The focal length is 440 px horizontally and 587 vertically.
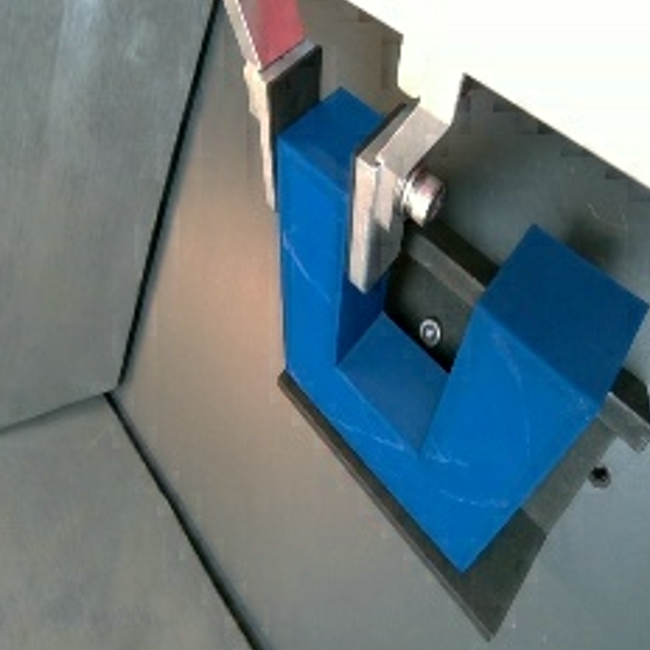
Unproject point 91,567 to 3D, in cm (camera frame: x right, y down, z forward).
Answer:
(-16.8, 13.1, 30.8)

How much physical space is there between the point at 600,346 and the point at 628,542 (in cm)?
10.7

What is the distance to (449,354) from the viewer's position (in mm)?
197

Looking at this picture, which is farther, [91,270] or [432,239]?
[91,270]

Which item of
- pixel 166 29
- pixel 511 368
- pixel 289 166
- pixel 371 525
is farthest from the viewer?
pixel 166 29

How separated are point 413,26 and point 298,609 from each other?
0.257 m

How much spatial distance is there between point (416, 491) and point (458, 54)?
0.414ft

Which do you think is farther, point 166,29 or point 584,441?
point 166,29

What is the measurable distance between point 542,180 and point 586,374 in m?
0.100

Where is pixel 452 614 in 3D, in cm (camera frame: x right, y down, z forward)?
(6.1, 10.5, 21.4)

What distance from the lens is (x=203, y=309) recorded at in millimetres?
294

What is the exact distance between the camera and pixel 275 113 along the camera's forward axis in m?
0.130

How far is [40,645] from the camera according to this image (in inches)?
11.44

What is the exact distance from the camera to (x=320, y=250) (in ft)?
0.465

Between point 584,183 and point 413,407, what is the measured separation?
0.092 metres

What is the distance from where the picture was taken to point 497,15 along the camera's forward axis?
0.069m

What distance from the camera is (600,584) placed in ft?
0.587

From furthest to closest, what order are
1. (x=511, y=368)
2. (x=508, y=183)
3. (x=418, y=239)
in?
1. (x=508, y=183)
2. (x=418, y=239)
3. (x=511, y=368)

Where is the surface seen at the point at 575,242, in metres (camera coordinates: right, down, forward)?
(0.098, -0.024, 0.173)

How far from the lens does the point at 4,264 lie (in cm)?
30.2

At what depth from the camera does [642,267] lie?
0.533 feet

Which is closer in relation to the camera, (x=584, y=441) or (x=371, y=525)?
(x=584, y=441)

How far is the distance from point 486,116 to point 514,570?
0.140m
